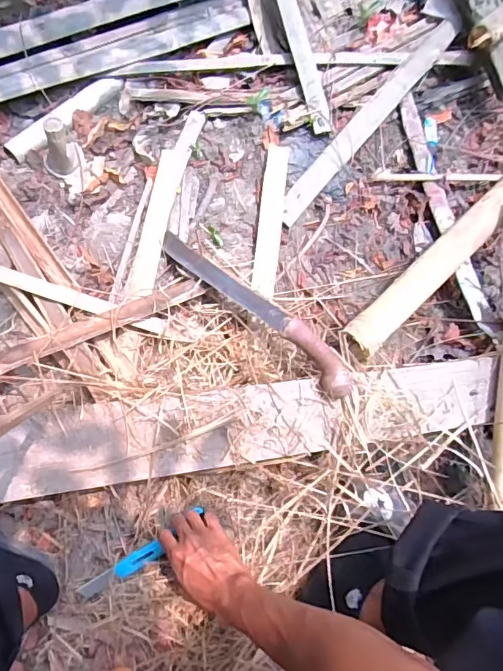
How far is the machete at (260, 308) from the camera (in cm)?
70.8
